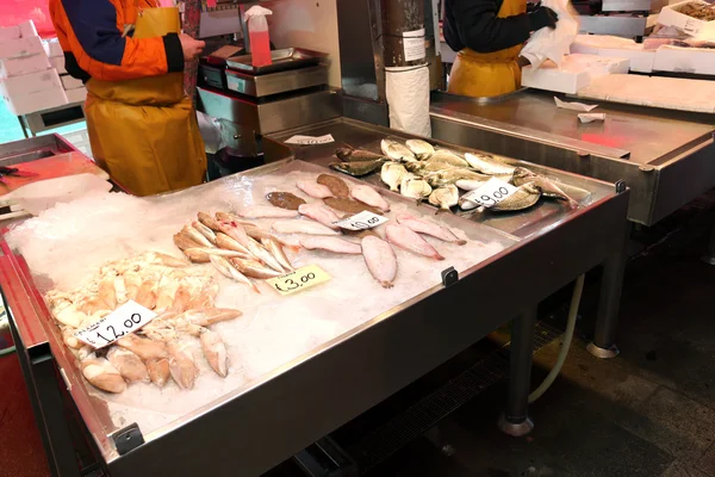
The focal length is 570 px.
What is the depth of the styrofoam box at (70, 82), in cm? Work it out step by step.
Endpoints: (61, 82), (82, 82)
Real size ≈ 17.9 cm
Size in the image = 82 − 61 = 21 px
Distance from the camera = focal length × real size / size in the image = 570 × 17.9 / 21 = 485.9 cm
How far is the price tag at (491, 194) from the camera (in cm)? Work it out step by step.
Endpoints: (463, 198), (518, 189)
Real size ≈ 16.7 cm
Size in the image = √((518 − 463)² + (198 − 189)²) = 56 px
Distance from the camera = focal length × real size / size in the image = 570 × 16.7 / 56 = 170.0 cm
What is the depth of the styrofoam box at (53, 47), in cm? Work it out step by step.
Endpoints: (50, 38), (55, 57)
Real size ≈ 15.8 cm
Size in the image = √((55 − 50)² + (57 − 38)²) = 20 px
Distance from the camera = focal length × real size / size in the image = 570 × 15.8 / 20 = 450.3 cm
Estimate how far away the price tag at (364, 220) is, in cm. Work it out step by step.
Endpoints: (333, 224), (388, 218)
Real size ≈ 15.7 cm
Size in the image = √((388 − 333)² + (224 − 218)²) = 55 px
Distance from the camera = focal length × real size / size in the image = 570 × 15.7 / 55 = 162.7 cm
